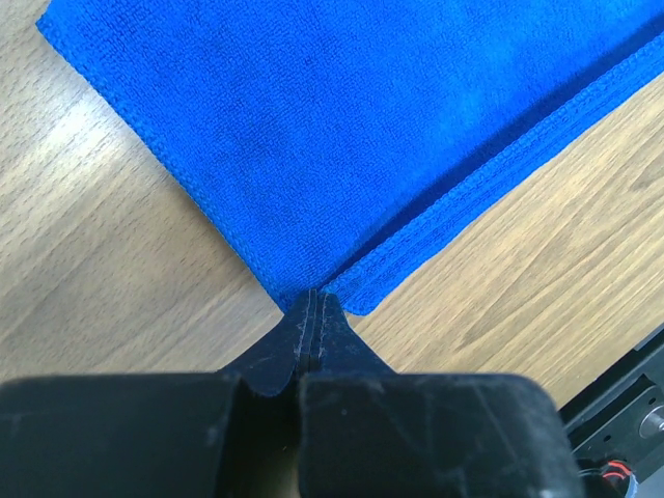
> Quick one: pixel [234, 475] or pixel [440, 356], which is farther out from the camera?
pixel [440, 356]
> How far is pixel [164, 271] from pixel [440, 356]? A rough figure will do.
approx. 6 inches
> Let me know the depth of pixel [162, 292]. A rough figure will do.
approx. 6 inches
> Camera distance of pixel [465, 70]? A rough figure will do.
approx. 6 inches
> Report the point-to-point distance between pixel [282, 296] and pixel [162, 292]. A rough figure will do.
approx. 2 inches
> Estimate the real-world distance between pixel [465, 70] and pixel [427, 348]. A rough figure will do.
approx. 5 inches
